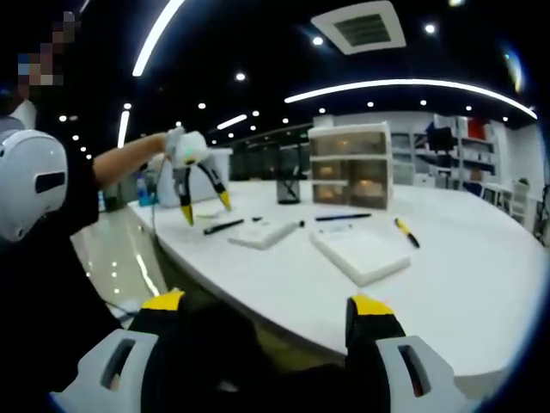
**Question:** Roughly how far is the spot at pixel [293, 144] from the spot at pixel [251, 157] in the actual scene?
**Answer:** 1.364 meters

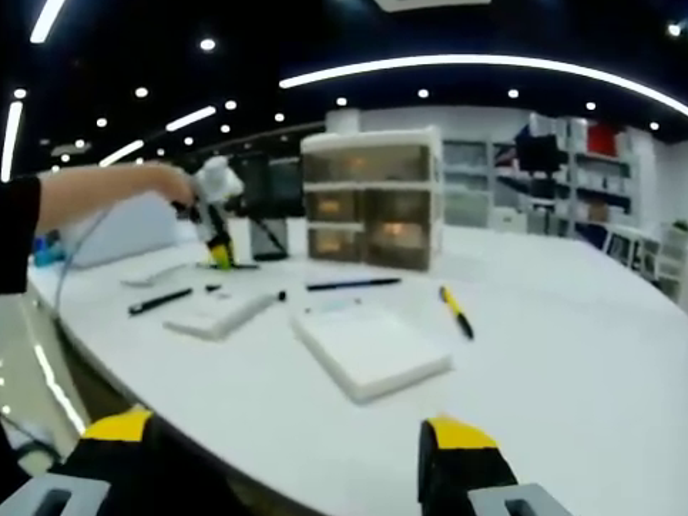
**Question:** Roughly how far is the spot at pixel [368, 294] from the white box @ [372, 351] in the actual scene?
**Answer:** 0.172 meters

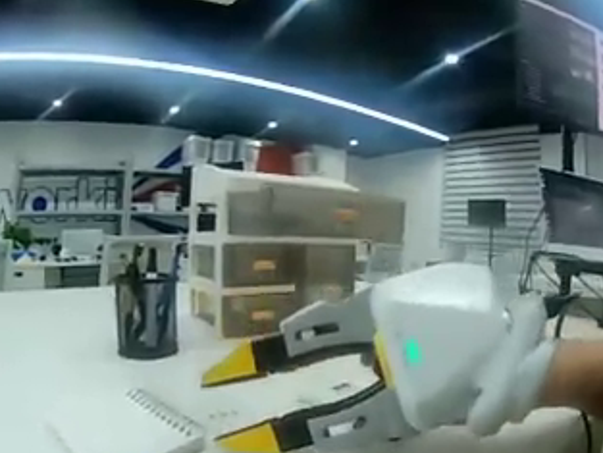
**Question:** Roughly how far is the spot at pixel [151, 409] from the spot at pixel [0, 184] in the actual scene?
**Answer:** 5.416 meters

